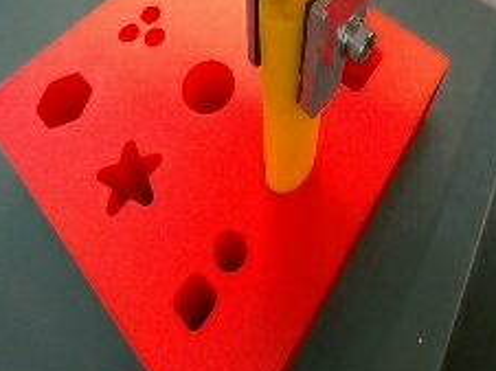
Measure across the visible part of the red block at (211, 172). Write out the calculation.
Physical span ≈ 23.4 cm
Edges: (29, 65), (348, 254)
Span in the image = √((348 - 29)² + (254 - 65)²) = 371 px
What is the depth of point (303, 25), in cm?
12.6
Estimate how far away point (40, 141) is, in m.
0.211
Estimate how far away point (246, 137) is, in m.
0.212
